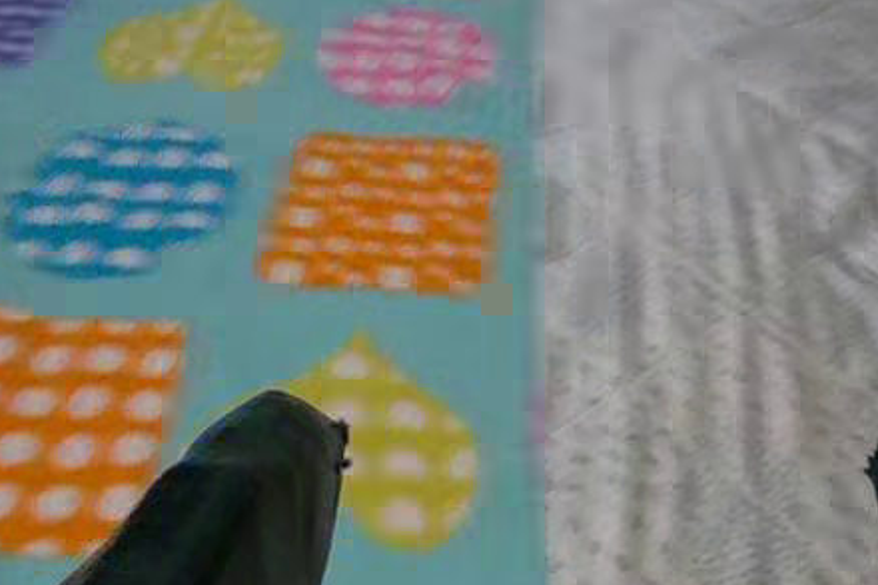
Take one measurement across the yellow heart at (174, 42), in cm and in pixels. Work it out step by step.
Real span ≈ 12.4 cm
Edge pixels: (104, 42), (282, 42)
Span in pixels = 282 − 104 = 178 px
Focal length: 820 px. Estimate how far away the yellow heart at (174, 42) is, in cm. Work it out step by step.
Depth = focal length × real span ÷ span in pixels = 820 × 12.4 ÷ 178 = 57.1 cm
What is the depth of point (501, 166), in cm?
54.1
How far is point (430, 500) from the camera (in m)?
0.39
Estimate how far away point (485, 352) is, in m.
0.45
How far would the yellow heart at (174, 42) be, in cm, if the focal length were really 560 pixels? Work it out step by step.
Depth = focal length × real span ÷ span in pixels = 560 × 12.4 ÷ 178 = 39.0 cm
